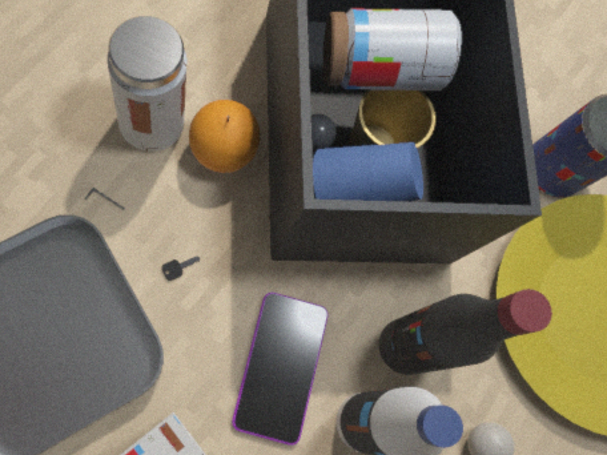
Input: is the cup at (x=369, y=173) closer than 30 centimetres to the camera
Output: No
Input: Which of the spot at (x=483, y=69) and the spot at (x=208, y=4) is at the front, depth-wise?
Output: The spot at (x=483, y=69)
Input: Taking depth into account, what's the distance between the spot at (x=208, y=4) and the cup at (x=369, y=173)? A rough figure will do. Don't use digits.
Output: Thirty-one centimetres
